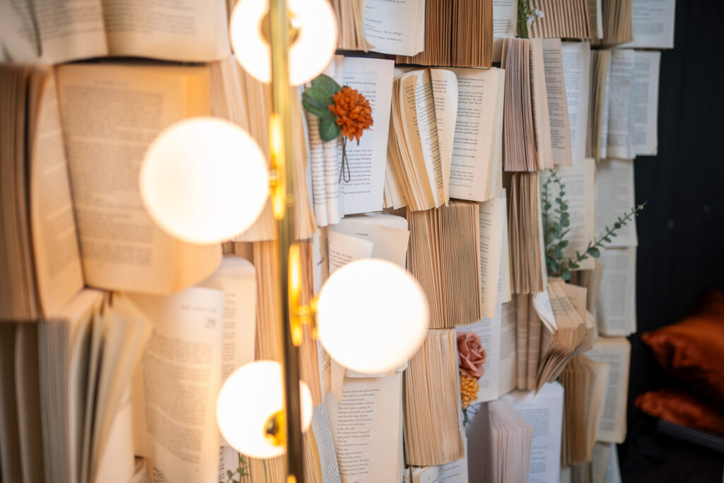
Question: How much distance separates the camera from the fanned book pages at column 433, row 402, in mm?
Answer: Maybe 1064mm.

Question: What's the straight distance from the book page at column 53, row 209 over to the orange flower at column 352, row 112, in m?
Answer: I get 0.335m.

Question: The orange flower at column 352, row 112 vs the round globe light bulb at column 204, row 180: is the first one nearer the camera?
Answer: no

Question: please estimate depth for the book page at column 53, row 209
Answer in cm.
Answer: The depth is 67.0cm.

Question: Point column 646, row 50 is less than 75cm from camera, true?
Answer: no

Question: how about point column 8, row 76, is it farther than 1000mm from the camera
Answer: no

